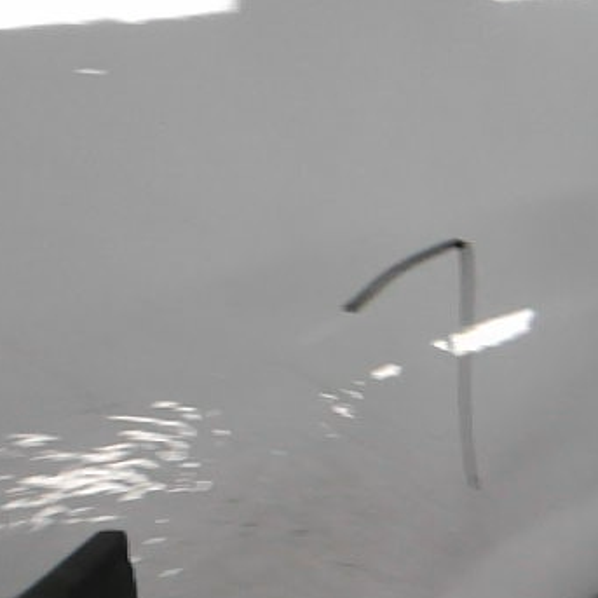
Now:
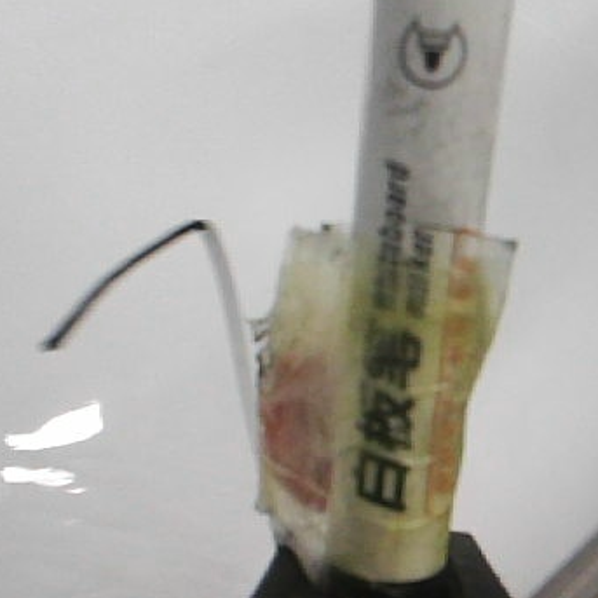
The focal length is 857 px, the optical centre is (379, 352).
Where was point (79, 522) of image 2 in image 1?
[339, 437]
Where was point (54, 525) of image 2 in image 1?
[324, 435]
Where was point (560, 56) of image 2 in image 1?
out of view
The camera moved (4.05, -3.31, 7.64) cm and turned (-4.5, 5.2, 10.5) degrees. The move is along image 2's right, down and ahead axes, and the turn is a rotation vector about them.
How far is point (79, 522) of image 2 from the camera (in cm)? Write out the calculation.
Match in image 1: (339, 437)
Lens distortion: small
Corrected for the turn = (339, 437) rotated by (4.5, -5.2, -10.5) degrees = (271, 383)
Parallax in x = 271 − 79 = 192 px
Pixels from centre = 271 − 379 = -108 px
Depth = (focal length × move right − pixels from centre × move ahead) ÷ parallax = (857 × 4.05 − (-108) × 7.64) ÷ 192 = (3470.85 − (-825.12)) ÷ 192 = 4295.97 ÷ 192 = 22.4 cm
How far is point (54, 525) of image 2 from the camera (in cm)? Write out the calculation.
Match in image 1: (324, 435)
Lens distortion: small
Corrected for the turn = (324, 435) rotated by (4.5, -5.2, -10.5) degrees = (256, 384)
Parallax in x = 256 − 54 = 202 px
Pixels from centre = 256 − 379 = -123 px
Depth = (focal length × move right − pixels from centre × move ahead) ÷ parallax = (857 × 4.05 − (-123) × 7.64) ÷ 202 = (3470.85 − (-939.72)) ÷ 202 = 4410.57 ÷ 202 = 21.8 cm
